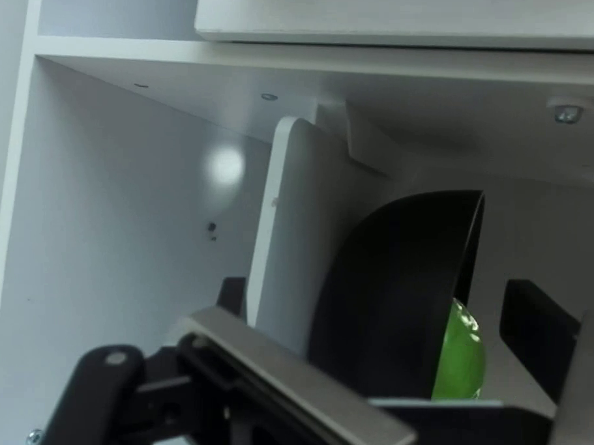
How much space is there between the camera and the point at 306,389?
0.09 meters

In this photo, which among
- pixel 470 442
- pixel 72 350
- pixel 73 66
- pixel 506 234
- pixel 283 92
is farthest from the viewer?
pixel 506 234

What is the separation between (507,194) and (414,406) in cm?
35.7

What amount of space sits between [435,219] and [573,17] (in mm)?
110

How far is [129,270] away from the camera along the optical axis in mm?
319

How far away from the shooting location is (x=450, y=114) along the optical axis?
202 millimetres

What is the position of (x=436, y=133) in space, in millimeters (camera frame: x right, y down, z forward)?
(73, -47, 254)

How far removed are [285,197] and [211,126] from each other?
20.8cm

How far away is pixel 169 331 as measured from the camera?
375 mm

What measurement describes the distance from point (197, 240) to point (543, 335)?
0.29 m

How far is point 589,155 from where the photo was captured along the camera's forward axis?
0.24 meters

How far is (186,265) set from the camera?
37.8 centimetres

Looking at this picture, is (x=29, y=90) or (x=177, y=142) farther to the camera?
(x=177, y=142)

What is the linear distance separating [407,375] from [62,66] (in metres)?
0.22

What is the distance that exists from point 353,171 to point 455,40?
0.385 ft

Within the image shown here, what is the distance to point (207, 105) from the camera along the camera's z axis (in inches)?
11.78

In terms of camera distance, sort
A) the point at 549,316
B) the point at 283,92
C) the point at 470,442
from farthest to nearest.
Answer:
the point at 283,92, the point at 549,316, the point at 470,442

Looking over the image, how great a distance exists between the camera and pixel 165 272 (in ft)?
1.17

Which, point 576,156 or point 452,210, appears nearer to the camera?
point 452,210

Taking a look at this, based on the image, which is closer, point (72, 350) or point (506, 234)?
point (72, 350)

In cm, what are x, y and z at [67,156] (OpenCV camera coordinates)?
(-12.5, -3.6, 25.8)

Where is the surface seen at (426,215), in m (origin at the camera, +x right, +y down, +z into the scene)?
(0.062, -0.003, 0.229)

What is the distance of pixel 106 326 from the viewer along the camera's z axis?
0.31m
